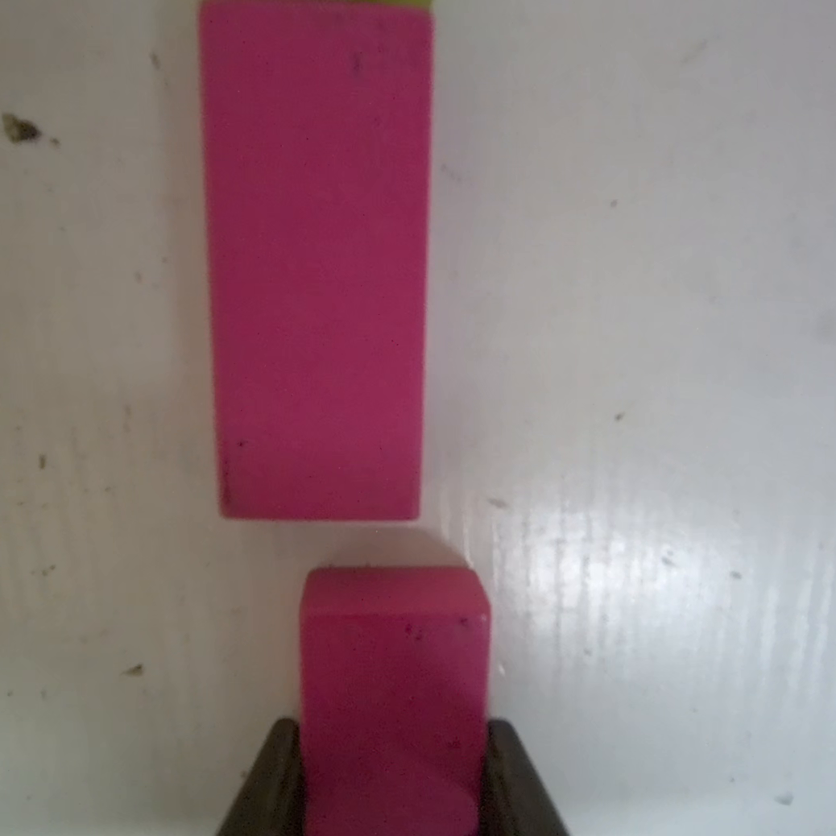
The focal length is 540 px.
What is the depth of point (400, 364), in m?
0.07
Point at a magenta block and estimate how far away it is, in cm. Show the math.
Position in the image: (394, 655)
Endpoints: (299, 747), (485, 747)
Size in pixels = 485 - 299 = 186 px
Physical size ≈ 2.8 cm
Depth = focal length × physical size / size in pixels = 540 × 2.8 / 186 = 8.1 cm
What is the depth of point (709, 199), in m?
0.08
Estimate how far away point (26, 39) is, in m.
0.07
